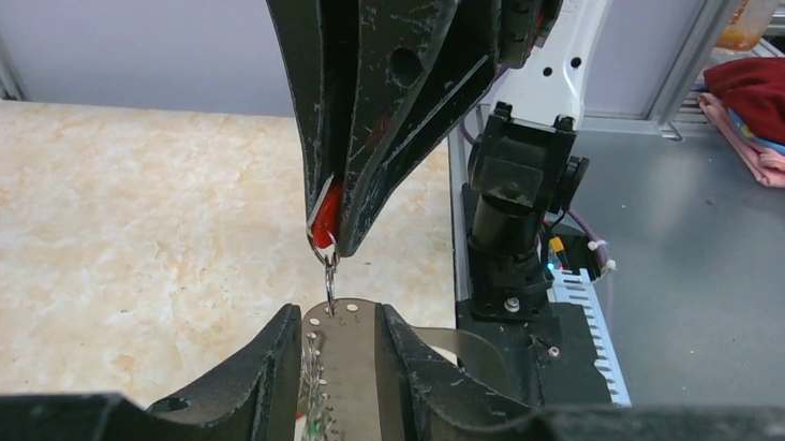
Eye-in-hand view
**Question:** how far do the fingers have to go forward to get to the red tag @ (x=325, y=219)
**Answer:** about 21 mm

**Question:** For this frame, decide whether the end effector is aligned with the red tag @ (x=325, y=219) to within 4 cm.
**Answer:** yes

